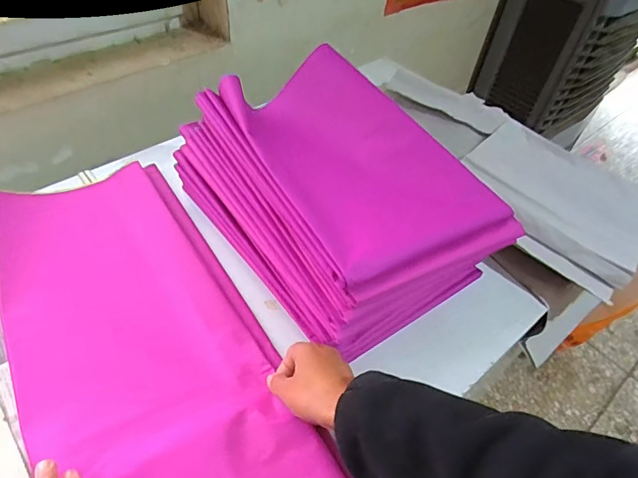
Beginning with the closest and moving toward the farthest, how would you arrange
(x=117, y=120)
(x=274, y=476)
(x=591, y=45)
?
(x=274, y=476) < (x=117, y=120) < (x=591, y=45)

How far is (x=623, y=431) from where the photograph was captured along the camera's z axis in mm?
1334

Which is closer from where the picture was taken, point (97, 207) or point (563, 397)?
point (97, 207)

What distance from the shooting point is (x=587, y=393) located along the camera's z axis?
1.409m

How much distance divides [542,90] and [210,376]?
1.164 metres

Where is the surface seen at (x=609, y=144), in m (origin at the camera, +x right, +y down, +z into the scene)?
(1.286, -0.417, 1.986)

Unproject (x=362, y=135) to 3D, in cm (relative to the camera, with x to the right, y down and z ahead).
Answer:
(5.5, -13.0, 56.4)

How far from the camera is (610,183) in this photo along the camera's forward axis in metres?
0.728

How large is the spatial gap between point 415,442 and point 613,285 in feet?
1.484

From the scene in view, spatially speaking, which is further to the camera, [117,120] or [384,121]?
[117,120]

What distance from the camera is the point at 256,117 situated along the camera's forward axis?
0.626m

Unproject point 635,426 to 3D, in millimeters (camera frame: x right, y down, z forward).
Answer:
(943, 558, 1334)

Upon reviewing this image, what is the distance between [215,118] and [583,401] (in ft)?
4.698

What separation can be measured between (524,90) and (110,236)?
3.748 feet

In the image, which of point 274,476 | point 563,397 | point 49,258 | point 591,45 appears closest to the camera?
point 274,476

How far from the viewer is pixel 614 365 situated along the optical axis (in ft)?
4.809

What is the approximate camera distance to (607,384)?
1.420m

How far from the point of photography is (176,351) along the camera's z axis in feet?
1.653

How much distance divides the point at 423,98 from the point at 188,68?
0.410m

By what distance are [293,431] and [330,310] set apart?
12.8 centimetres

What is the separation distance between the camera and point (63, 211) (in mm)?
575

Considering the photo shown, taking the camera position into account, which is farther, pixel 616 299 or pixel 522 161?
pixel 616 299

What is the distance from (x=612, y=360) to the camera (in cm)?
147.9
